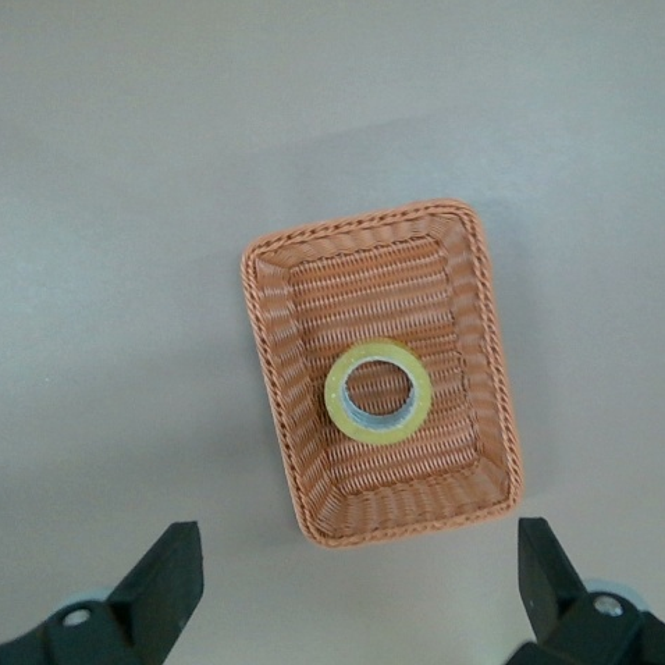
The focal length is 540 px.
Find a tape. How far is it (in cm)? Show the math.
Location: (374, 429)
Edge pixels: (341, 355), (415, 430)
Apparent size = √((415 - 341)² + (430 - 355)²) = 105 px
Physical size ≈ 11.3 cm
Depth = focal length · physical size / apparent size = 540 · 11.3 / 105 = 58.1 cm
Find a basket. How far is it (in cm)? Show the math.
Location: (402, 274)
Edge pixels: (354, 217), (419, 531)
Apparent size = √((419 - 354)² + (531 - 217)²) = 321 px
Physical size ≈ 34.2 cm
Depth = focal length · physical size / apparent size = 540 · 34.2 / 321 = 57.5 cm
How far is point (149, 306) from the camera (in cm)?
59.9
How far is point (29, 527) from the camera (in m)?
0.64
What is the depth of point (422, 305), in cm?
59.4
